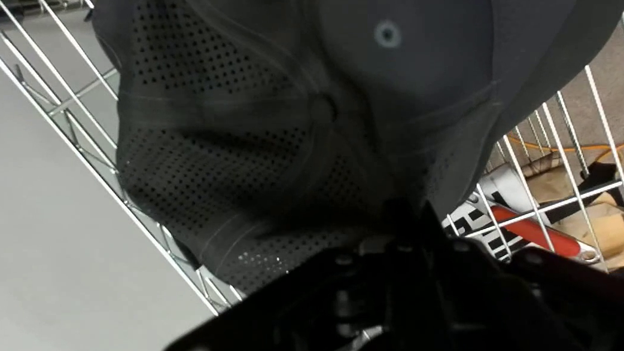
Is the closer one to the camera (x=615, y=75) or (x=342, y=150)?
(x=342, y=150)

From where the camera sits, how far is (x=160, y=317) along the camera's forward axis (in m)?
0.693

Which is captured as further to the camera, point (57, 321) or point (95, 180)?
point (95, 180)

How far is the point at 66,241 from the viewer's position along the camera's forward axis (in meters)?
0.648

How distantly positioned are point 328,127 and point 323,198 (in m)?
0.029

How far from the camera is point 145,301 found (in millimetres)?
692

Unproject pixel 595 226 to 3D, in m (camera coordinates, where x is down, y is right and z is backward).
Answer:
(0.074, 0.407, -0.610)

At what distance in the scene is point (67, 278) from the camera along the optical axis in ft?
2.038

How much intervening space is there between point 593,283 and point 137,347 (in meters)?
0.668

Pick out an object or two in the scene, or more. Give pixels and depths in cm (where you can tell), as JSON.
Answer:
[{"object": "wall", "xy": [54, 244], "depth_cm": 63.4}, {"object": "red handle", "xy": [535, 232]}]

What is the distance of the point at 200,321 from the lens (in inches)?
29.40

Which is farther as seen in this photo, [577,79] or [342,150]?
[577,79]

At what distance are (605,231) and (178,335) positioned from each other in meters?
0.665

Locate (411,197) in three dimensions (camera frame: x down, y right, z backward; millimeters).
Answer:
(9, 41, -177)

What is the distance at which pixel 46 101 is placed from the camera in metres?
0.370

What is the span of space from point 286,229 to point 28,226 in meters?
0.580

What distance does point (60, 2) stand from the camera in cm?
38.9

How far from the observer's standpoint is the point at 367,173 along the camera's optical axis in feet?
0.579
